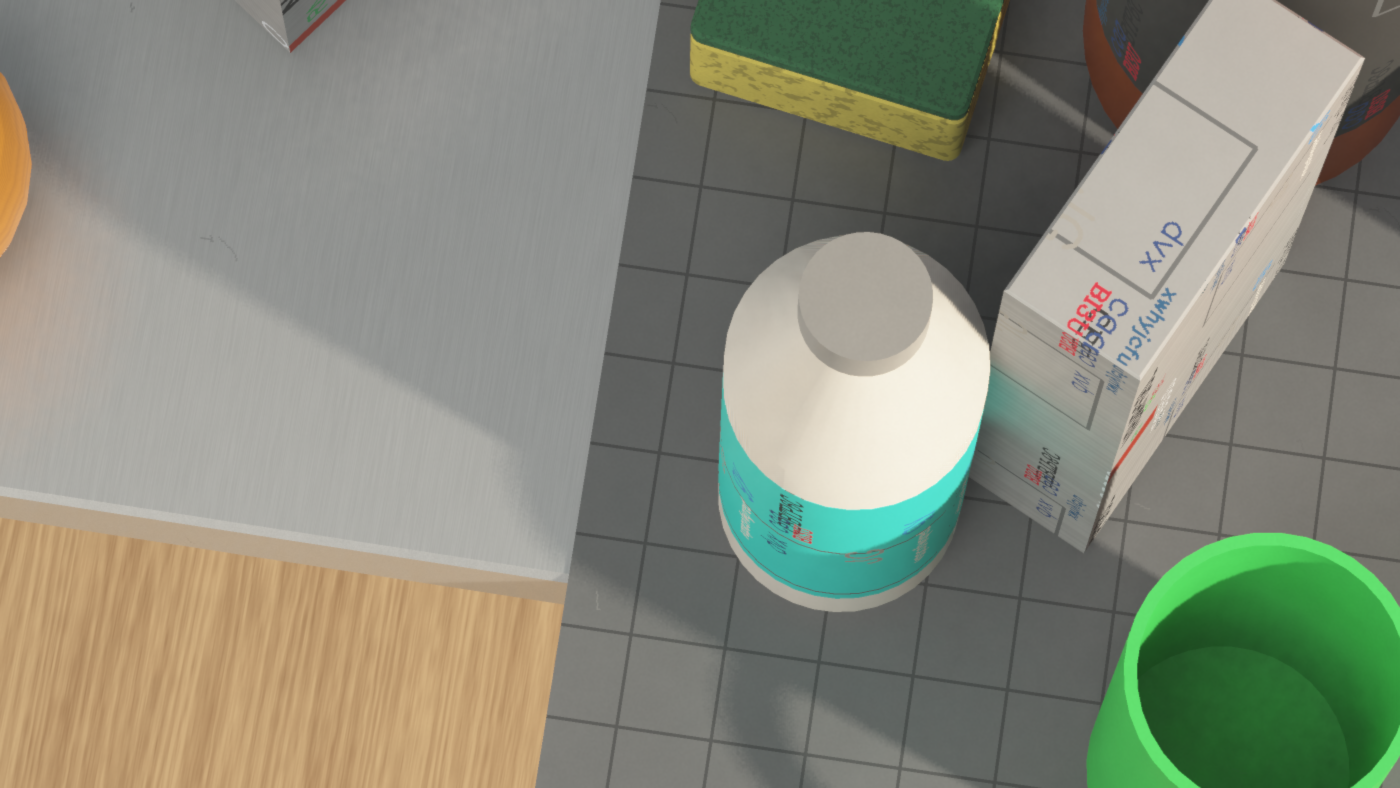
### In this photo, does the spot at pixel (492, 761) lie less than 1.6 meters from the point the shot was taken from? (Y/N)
N

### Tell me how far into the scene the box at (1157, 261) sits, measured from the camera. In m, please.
~1.21 meters

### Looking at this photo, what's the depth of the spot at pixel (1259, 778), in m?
~1.35 meters

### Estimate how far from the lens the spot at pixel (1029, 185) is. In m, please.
~1.39 meters

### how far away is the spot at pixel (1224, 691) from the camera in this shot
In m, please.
~1.35 meters

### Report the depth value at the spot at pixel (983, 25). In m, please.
~1.36 meters

